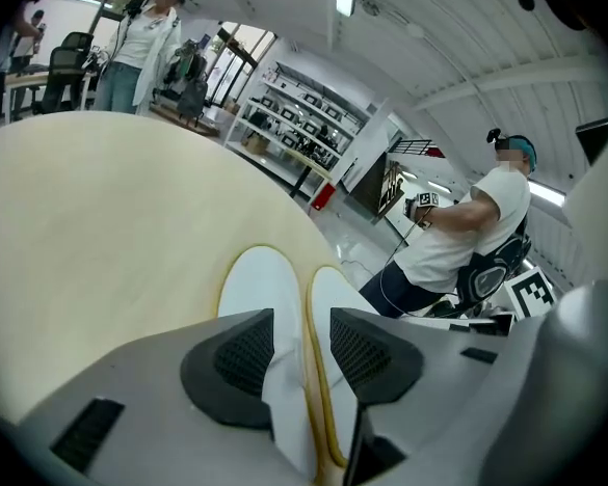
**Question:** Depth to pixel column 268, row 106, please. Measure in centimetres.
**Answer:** About 222.6 cm.

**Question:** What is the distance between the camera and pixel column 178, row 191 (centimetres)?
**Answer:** About 21.0 cm.

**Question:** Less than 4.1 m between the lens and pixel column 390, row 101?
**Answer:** Yes.

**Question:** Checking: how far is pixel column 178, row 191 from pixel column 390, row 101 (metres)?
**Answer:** About 3.725 m.

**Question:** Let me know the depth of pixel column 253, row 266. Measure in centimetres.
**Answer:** About 19.5 cm.

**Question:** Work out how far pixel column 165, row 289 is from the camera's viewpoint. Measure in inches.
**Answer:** About 4.7 in.

